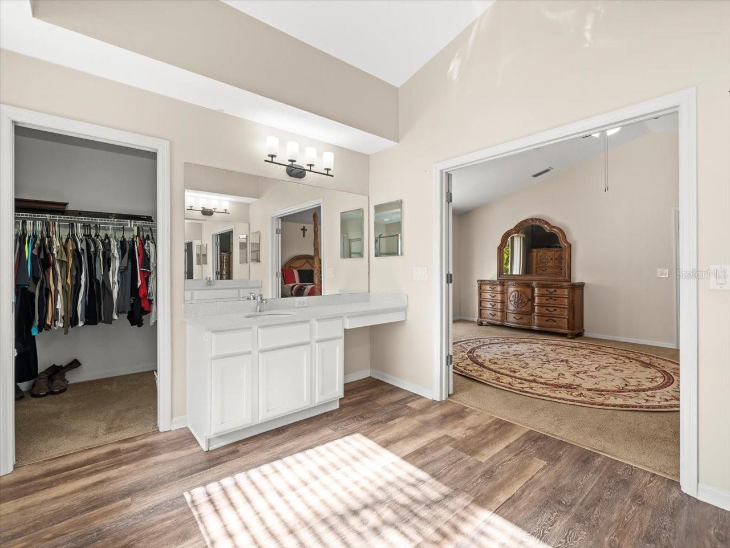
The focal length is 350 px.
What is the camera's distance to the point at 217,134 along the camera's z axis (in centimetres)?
279

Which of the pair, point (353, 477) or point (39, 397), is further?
point (39, 397)

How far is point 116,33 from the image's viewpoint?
2.01m

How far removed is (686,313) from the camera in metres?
1.85

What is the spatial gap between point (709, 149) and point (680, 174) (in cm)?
15

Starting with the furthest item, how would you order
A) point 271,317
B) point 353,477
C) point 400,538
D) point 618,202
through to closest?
point 618,202, point 271,317, point 353,477, point 400,538

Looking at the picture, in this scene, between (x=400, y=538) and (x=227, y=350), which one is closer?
(x=400, y=538)

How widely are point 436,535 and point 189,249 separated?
2407 millimetres

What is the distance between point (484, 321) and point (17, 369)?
6778 mm

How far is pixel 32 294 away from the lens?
2.81 metres

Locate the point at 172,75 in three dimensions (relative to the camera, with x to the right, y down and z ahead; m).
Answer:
(-1.25, -1.29, 2.29)

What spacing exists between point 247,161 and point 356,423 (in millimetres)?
2314

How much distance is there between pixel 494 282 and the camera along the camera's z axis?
6.87 metres

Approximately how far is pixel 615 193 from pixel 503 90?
4.32 m

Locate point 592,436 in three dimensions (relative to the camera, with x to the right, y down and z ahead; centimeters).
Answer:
(161, 115, 249)

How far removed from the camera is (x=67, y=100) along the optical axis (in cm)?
219

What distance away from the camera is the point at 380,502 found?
6.01 feet

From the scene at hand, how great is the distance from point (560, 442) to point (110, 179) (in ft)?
15.8

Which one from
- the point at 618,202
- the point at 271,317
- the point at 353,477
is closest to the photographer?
the point at 353,477

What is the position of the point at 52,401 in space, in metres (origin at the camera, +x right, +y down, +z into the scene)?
(-2.76, 1.12, 3.10)

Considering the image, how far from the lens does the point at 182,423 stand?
2.65 m

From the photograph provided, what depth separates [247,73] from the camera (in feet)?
8.32

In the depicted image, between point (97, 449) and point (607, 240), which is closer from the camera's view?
point (97, 449)
